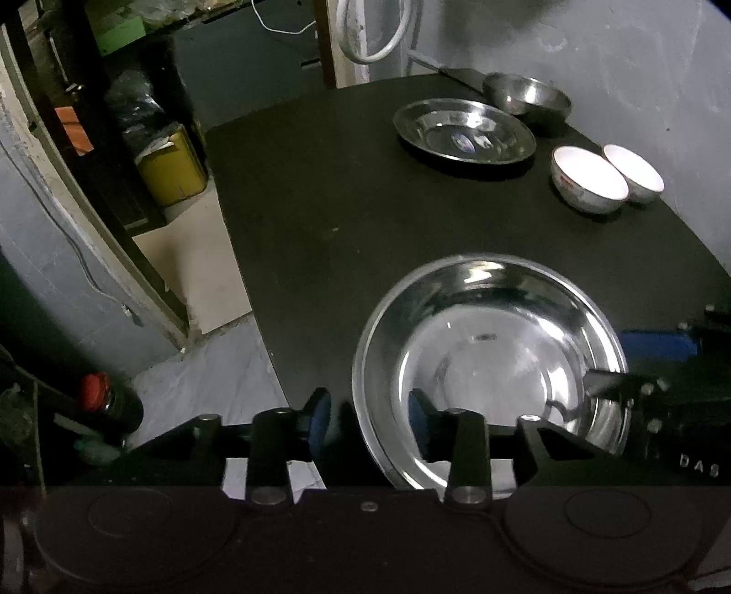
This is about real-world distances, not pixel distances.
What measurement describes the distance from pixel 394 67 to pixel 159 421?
1217mm

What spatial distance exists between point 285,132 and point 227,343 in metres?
0.840

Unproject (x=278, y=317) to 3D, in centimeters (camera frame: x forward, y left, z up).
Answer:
(23.0, 6.2, -0.3)

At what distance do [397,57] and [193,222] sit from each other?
117.0cm

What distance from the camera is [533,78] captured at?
15.17 inches

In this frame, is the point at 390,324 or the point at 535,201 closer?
the point at 390,324

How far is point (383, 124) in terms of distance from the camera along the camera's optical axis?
1.217 feet

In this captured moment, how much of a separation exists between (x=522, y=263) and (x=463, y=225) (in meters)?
0.092

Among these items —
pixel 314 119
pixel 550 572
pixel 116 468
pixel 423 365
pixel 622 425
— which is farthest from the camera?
pixel 314 119

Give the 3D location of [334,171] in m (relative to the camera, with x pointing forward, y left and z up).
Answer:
(0.318, 0.033, 0.142)

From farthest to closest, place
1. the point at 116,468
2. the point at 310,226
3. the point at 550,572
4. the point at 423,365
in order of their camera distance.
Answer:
1. the point at 310,226
2. the point at 423,365
3. the point at 116,468
4. the point at 550,572

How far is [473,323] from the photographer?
194mm

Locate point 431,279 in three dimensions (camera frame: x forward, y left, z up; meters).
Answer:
(0.191, -0.036, 0.019)

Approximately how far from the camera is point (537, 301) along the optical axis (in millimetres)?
189

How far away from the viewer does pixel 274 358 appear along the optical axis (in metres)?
0.214

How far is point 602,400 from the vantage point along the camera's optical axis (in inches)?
5.88

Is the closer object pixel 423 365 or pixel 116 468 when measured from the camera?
pixel 116 468

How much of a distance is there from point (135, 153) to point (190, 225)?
17.54 inches

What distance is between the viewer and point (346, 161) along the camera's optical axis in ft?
1.077

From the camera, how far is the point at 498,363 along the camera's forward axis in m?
0.184

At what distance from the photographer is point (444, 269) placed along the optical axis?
0.630 feet

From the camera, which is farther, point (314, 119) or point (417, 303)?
point (314, 119)

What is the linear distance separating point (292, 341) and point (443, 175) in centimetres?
21.6
